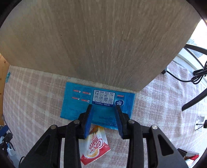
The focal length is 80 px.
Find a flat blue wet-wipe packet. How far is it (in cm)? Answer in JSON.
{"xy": [80, 103], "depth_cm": 12.6}
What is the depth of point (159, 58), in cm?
5.6
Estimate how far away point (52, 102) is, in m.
0.132
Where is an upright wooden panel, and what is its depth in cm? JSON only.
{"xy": [97, 45], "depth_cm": 6.3}
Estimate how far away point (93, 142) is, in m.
0.103
